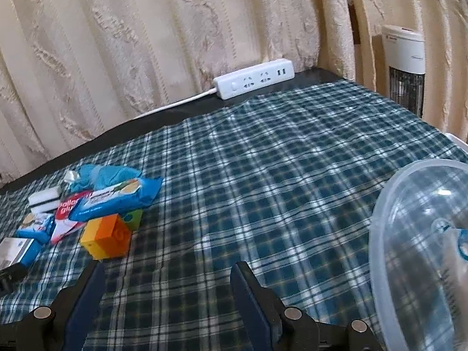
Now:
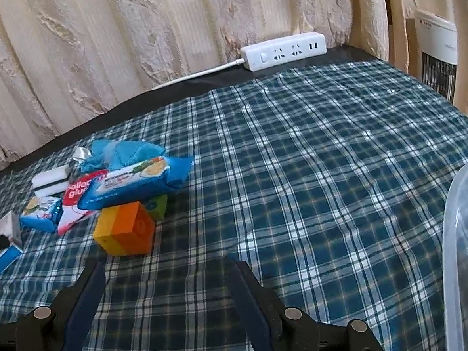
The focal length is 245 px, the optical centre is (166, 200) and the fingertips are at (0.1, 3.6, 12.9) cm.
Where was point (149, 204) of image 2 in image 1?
[127, 216]
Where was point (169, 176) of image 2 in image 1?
[141, 193]
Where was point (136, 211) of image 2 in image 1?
[115, 220]
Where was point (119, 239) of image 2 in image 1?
[102, 244]
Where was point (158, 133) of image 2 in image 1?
[137, 159]
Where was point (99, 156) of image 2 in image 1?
[86, 178]
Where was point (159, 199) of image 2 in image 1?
[135, 213]
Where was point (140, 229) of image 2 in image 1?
[119, 237]
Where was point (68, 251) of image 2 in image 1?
[60, 257]
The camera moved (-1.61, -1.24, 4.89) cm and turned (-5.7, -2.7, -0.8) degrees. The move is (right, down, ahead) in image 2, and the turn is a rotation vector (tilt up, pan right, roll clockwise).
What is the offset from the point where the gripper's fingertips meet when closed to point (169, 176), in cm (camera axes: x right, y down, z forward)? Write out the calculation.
Same point in image 1: (141, 193)
Lens distortion: small
Corrected for the turn = (141, 193) rotated by (5.7, 2.7, 0.8) degrees = (153, 168)
Parallax in x = 153 − 169 = -16 px
Pixels from centre = 153 − 166 = -13 px
Depth = (focal length × move right − pixels from centre × move ahead) / parallax = (245 × (-1.61) − (-13) × 4.89) / (-16) = (-394.45 − (-63.57)) / (-16) = -330.88 / (-16) = 20.7 cm
Right of the camera = (x − centre x) × depth / focal length = (169 − 166) × 20.7 / 245 = 0.3 cm
Down from the camera = (y − centre y) × depth / focal length = (176 − 200) × 20.7 / 245 = -2.0 cm
Offset = (right, down, depth) − fingertips = (0.3, -2.0, 20.7) − (0.1, 3.6, 12.9) = (0.2, -5.6, 7.8) cm
Between the fingers? no
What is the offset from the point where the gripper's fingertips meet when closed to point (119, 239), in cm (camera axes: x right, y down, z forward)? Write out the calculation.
Same point in image 1: (102, 244)
Lens distortion: small
Corrected for the turn = (102, 244) rotated by (5.7, 2.7, 0.8) degrees = (114, 218)
Parallax in y = 218 − 239 = -21 px
Pixels from centre = 218 − 200 = 18 px
Depth = (focal length × move down − pixels from centre × move ahead) / parallax = (245 × (-1.24) − 18 × 4.89) / (-21) = (-303.8 − 88.02) / (-21) = -391.82 / (-21) = 18.7 cm
Right of the camera = (x − centre x) × depth / focal length = (119 − 166) × 18.7 / 245 = -3.6 cm
Down from the camera = (y − centre y) × depth / focal length = (239 − 200) × 18.7 / 245 = 3.0 cm
Offset = (right, down, depth) − fingertips = (-3.6, 3.0, 18.7) − (0.1, 3.6, 12.9) = (-3.7, -0.6, 5.8) cm
Between the fingers? no
